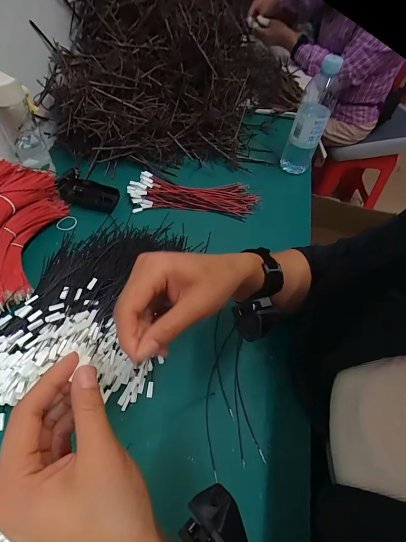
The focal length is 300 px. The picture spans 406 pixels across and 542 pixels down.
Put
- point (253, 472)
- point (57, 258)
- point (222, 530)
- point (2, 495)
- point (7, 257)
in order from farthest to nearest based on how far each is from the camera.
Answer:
point (57, 258) > point (7, 257) > point (253, 472) > point (222, 530) > point (2, 495)

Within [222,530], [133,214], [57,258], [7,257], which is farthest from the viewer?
[133,214]

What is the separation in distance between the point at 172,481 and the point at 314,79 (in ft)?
2.318

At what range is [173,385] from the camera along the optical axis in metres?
0.398

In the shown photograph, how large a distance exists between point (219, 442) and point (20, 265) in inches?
15.49

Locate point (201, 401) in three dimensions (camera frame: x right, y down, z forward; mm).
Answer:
(-2, 172, 391)

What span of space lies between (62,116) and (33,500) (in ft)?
2.259

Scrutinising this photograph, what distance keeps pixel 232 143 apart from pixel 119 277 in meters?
0.436

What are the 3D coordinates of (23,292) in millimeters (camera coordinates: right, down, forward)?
(-274, 33, 453)

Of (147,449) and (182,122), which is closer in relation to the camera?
(147,449)

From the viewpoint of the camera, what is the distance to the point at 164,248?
1.750 feet

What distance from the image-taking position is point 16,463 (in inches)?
6.16

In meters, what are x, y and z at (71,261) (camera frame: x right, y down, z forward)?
(-0.218, -0.016, 0.492)

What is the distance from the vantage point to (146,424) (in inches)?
14.60

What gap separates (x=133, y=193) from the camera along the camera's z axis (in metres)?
0.587

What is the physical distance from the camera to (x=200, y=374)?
0.409 m

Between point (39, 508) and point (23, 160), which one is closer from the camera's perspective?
point (39, 508)

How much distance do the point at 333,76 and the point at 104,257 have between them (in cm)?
54.0

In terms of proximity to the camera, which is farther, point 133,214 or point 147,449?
point 133,214

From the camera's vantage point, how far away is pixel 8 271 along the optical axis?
44.7cm

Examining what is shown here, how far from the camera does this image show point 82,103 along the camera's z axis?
572 millimetres

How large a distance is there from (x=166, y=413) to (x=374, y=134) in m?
1.491

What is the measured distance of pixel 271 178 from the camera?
2.247 ft
